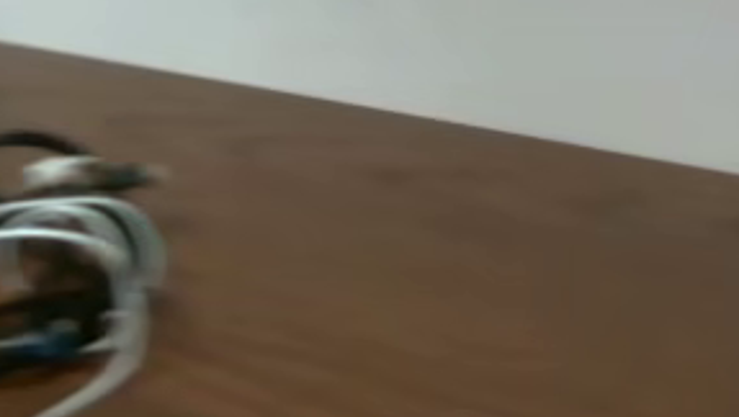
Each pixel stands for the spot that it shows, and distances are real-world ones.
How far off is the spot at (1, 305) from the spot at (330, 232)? Roughly 18.0cm.
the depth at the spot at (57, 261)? Roughly 39.1cm.
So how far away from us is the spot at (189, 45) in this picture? Roughly 66.1cm.
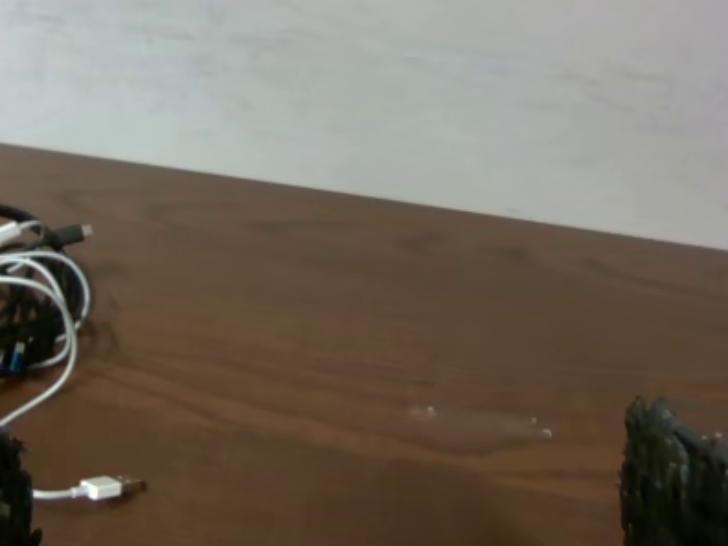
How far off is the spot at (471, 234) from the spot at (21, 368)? Roughly 39.7cm.
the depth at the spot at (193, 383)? Roughly 35.4cm.
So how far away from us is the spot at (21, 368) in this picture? Roughly 33.2cm.
